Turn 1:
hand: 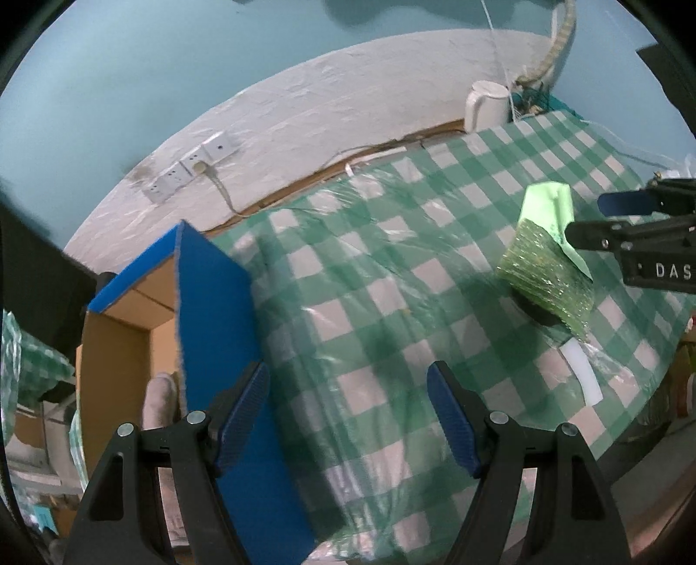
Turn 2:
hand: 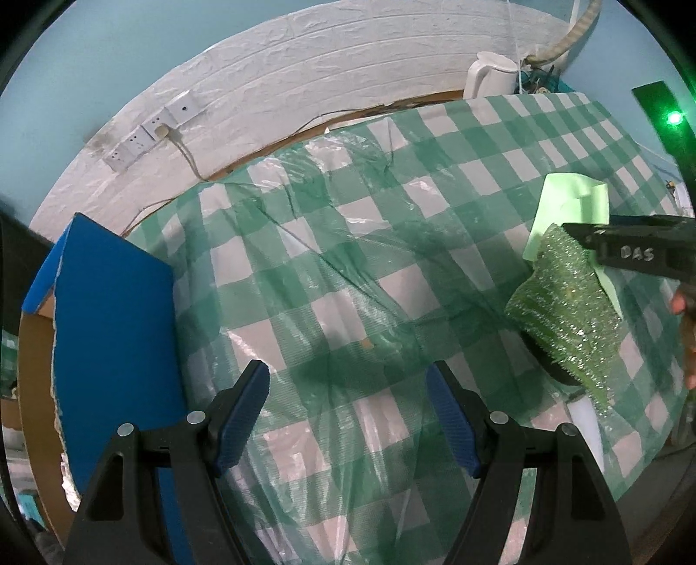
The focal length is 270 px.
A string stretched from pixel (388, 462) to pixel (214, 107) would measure 31.1 inches.
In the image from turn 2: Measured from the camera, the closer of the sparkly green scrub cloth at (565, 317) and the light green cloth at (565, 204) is the sparkly green scrub cloth.
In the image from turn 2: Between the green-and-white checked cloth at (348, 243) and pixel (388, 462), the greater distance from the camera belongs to the green-and-white checked cloth at (348, 243).
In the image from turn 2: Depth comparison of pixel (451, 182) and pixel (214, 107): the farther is pixel (214, 107).
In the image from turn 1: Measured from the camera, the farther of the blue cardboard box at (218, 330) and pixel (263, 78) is pixel (263, 78).
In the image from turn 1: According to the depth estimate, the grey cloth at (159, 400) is 8.4 inches from the camera.
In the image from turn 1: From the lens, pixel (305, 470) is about 7.6 inches away.
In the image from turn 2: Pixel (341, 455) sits 5.5 inches from the camera.
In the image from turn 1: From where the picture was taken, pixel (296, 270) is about 10.4 inches away.
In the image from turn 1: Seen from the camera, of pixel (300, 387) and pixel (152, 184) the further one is pixel (152, 184).
